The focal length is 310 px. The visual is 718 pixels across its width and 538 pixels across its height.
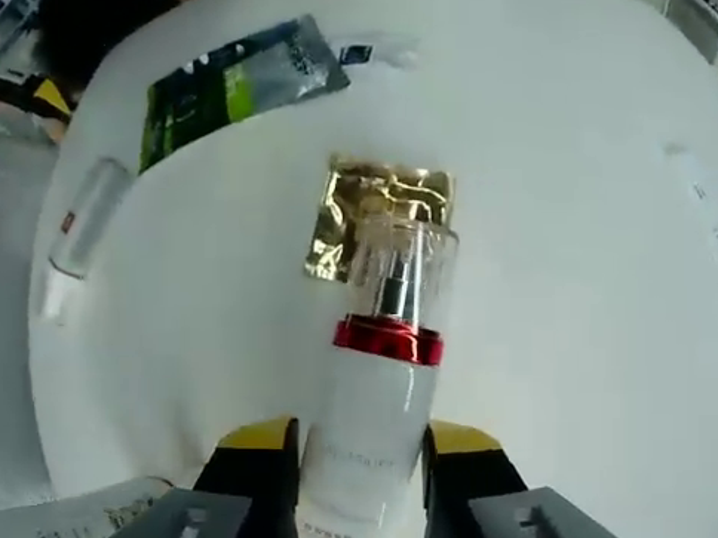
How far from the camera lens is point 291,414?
128mm

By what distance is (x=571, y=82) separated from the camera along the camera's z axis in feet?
0.56

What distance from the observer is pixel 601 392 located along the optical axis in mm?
115

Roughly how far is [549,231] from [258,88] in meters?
0.20

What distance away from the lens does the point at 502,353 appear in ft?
0.42

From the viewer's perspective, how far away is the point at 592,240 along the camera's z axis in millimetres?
137

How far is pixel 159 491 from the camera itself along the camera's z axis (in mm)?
112

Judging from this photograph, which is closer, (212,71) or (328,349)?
(328,349)

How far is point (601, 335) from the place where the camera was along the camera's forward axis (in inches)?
4.84

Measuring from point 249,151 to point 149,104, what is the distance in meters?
0.15

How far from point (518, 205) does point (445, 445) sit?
12.1 cm

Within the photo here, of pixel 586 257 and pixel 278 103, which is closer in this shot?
pixel 586 257

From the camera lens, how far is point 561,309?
0.13 m

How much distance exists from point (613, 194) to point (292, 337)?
0.20 metres

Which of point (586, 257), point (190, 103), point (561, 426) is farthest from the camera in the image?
point (190, 103)

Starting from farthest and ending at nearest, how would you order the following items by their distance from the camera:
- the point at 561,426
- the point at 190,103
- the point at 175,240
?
the point at 190,103, the point at 175,240, the point at 561,426

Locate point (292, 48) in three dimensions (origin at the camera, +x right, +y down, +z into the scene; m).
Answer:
(-0.050, -0.170, 0.194)

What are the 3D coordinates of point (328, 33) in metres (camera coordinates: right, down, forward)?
(-0.024, -0.190, 0.199)

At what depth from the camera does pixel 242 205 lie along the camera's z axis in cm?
16.0

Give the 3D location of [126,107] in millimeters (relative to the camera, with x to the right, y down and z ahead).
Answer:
(-222, -159, 211)

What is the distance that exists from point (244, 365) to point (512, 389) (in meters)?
0.12

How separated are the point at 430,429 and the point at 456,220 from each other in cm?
9.6

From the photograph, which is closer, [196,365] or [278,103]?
[196,365]
